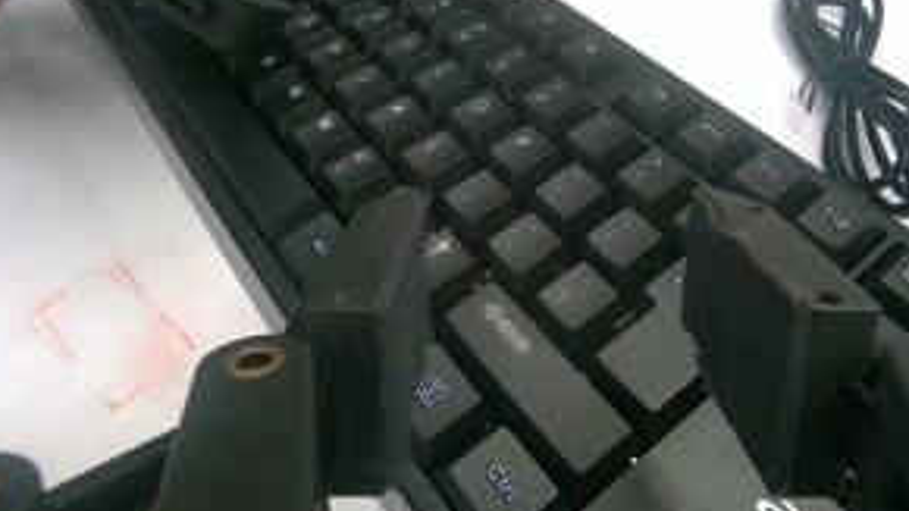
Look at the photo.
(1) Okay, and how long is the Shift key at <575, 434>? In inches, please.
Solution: 1.9 in or so.
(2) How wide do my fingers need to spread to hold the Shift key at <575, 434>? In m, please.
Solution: Close to 0.017 m.
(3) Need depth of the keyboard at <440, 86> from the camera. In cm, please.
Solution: 19.9 cm, roughly.
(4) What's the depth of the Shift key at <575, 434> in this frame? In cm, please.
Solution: 13.4 cm, roughly.
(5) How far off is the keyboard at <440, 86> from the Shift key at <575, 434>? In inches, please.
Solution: Around 4.2 in, point to point.
